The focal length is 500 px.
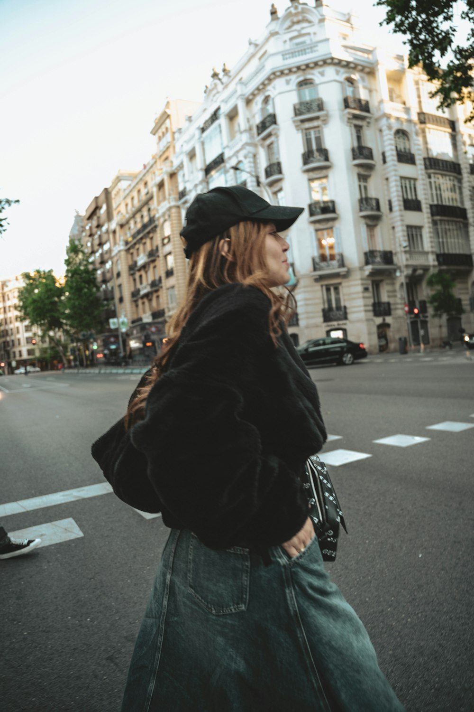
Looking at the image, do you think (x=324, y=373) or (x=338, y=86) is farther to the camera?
(x=338, y=86)

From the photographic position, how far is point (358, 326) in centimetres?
3312

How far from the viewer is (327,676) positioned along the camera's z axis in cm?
114

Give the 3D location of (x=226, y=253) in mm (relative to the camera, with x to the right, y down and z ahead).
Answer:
(-28, -285, 1382)

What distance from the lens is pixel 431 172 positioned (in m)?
36.3

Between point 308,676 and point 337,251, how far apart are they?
3411 cm

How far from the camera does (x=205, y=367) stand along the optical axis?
1155 mm

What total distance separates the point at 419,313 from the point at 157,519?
29.4 meters

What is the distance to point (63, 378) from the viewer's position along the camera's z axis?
43375 millimetres

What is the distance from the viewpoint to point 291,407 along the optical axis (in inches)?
47.6

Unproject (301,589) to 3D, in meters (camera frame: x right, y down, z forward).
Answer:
(0.15, 0.56, 1.18)

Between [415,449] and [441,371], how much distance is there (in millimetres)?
9593

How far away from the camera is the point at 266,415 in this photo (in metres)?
1.21

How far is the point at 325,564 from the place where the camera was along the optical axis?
10.4ft

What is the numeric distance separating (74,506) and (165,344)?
4.10 metres

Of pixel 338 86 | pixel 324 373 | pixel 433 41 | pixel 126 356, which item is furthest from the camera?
pixel 126 356

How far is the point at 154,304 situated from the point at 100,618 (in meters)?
51.7

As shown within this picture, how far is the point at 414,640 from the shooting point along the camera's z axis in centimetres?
228

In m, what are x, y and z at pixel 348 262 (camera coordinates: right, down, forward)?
(7.52, -6.31, 33.47)

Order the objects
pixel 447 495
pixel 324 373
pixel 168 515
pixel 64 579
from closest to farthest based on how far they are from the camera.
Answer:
pixel 168 515, pixel 64 579, pixel 447 495, pixel 324 373

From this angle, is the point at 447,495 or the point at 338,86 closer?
the point at 447,495

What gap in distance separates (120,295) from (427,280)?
41.3 metres

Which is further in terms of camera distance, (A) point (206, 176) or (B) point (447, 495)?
(A) point (206, 176)
